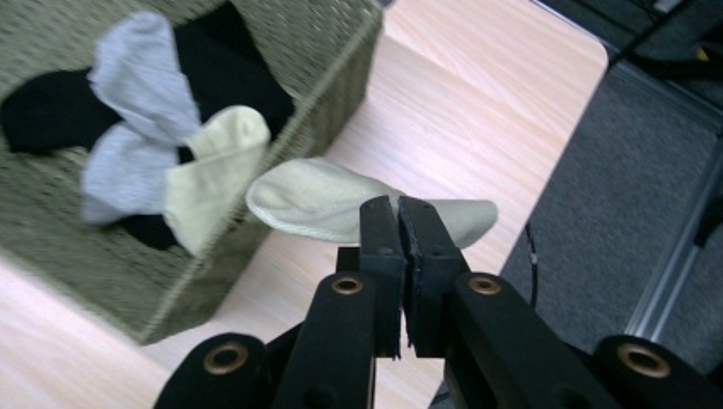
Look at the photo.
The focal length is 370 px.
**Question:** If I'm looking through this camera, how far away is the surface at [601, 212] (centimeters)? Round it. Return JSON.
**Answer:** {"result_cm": 101}

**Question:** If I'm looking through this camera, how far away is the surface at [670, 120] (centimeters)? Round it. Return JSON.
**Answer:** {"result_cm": 106}

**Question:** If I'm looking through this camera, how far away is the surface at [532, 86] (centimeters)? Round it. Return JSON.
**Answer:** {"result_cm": 37}

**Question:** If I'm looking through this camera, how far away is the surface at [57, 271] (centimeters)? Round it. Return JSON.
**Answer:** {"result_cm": 22}

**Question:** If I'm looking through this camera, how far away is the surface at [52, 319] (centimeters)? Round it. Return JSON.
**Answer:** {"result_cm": 31}

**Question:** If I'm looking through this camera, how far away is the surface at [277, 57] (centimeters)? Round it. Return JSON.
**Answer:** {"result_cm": 36}

